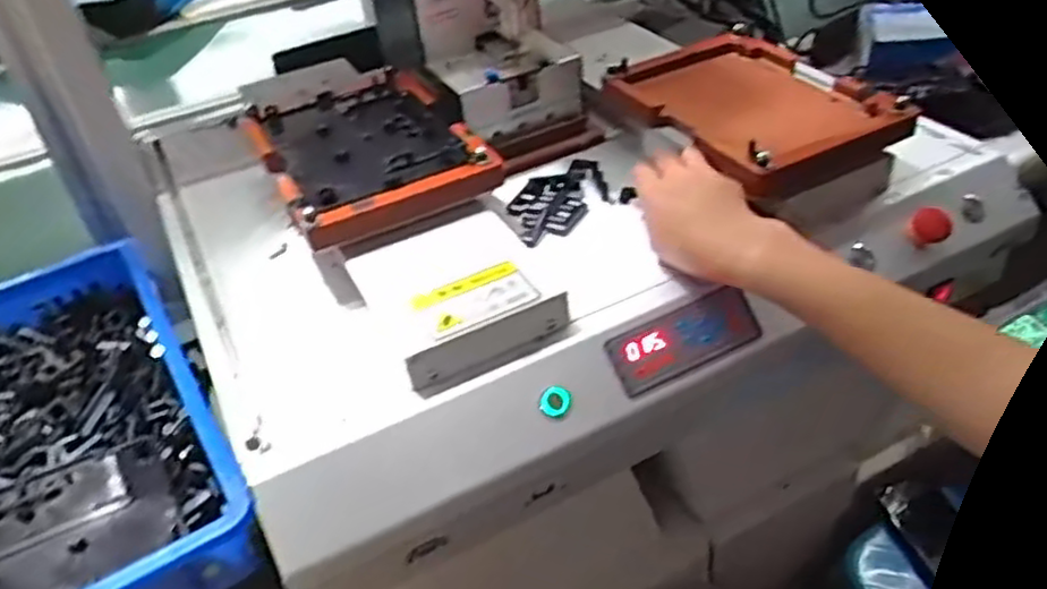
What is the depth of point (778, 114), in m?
0.670
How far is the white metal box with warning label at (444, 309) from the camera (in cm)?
57.5
